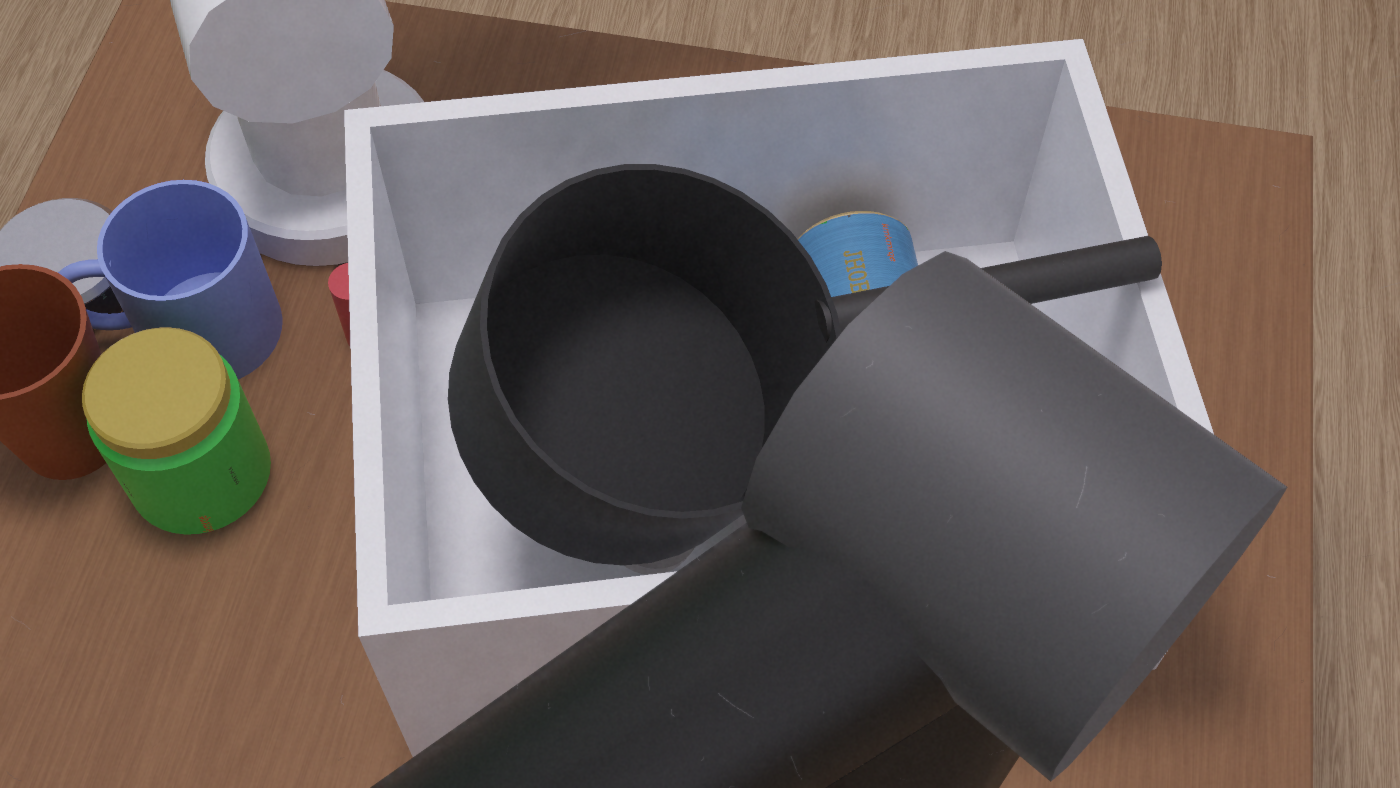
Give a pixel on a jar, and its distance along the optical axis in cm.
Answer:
(176, 430), 85.3 cm

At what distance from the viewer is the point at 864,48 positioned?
1924 mm

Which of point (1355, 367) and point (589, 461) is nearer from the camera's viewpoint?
point (589, 461)

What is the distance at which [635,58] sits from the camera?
3.669 ft

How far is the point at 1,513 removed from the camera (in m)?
0.94

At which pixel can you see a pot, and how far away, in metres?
(661,355), 0.838 metres

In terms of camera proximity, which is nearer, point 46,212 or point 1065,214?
point 1065,214

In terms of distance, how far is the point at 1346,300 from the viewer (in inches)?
68.76

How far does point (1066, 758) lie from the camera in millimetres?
320

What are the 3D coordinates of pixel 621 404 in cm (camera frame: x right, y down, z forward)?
(-3.9, 0.5, 82.2)

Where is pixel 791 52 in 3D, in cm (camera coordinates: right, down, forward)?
(10.6, -39.6, 192.0)

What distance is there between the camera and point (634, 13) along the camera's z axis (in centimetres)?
195.0

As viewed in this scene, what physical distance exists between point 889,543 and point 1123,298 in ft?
1.84

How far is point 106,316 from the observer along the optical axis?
0.98 metres

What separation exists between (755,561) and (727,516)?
392 mm

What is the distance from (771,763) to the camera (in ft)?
1.11

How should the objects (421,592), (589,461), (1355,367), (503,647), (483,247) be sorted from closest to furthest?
(503,647) → (589,461) → (421,592) → (483,247) → (1355,367)

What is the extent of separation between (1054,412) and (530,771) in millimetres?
137

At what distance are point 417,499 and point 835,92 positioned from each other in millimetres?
316
